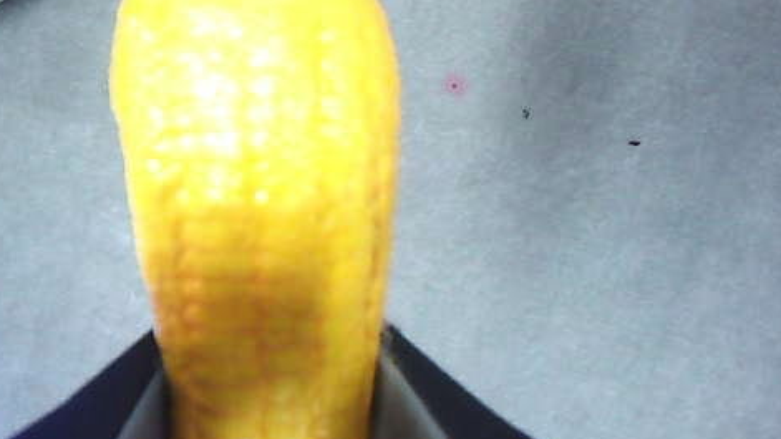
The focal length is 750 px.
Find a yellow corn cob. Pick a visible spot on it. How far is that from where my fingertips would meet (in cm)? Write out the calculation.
Where the fingertips would meet: at (281, 340), depth ~ 13.4 cm
Yellow corn cob: at (256, 70), depth ~ 10.1 cm
Forward = object depth - fingertip depth = 10.1 - 13.4 = -3.3 cm
Right of the fingertips ~ -0.3 cm
Down from the fingertips ~ -4.3 cm
Distance = sqrt(forward**2 + right**2 + down**2) = sqrt((-3.3)**2 + (-0.3)**2 + (-4.3)**2) = 5.4 cm
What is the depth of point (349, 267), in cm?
11.3
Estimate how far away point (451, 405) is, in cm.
11.9
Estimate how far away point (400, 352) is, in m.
0.13
